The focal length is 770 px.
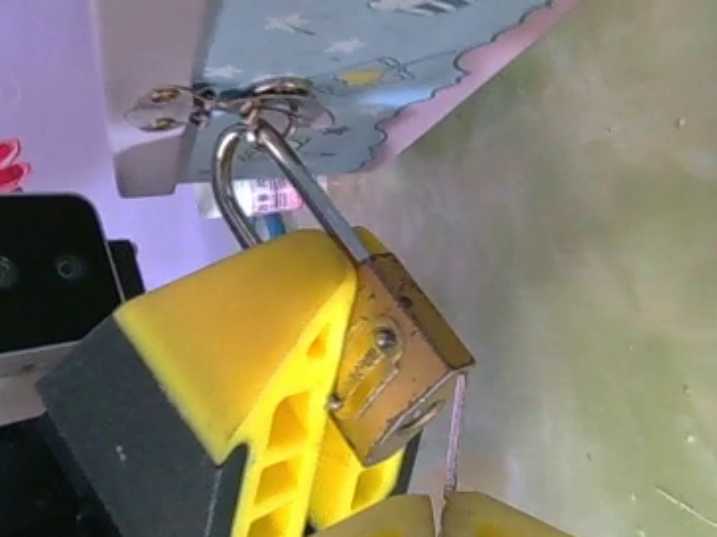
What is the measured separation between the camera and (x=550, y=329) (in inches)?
6.66

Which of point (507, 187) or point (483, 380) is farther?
point (483, 380)

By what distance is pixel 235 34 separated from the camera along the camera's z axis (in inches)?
4.79

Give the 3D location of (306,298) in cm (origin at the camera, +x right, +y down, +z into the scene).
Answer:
(-0.9, 0.5, 13.1)

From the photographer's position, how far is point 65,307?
0.199m

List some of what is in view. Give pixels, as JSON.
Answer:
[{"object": "tiny slim metal key", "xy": [452, 439]}]

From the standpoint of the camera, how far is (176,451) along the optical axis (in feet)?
0.425

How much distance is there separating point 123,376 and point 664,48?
0.348 feet

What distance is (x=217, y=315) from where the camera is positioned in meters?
0.132

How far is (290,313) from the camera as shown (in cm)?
13.1

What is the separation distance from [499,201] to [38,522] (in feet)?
0.389

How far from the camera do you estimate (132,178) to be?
0.182m

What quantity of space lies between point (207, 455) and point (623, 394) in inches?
3.07

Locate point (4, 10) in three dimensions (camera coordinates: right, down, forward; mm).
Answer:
(-332, -243, 737)

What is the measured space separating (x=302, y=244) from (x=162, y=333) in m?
0.028

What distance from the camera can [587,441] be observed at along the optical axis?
0.530 feet

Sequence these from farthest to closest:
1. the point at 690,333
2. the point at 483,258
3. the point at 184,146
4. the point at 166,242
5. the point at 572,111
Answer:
the point at 166,242, the point at 483,258, the point at 184,146, the point at 572,111, the point at 690,333

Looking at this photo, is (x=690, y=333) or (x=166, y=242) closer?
(x=690, y=333)
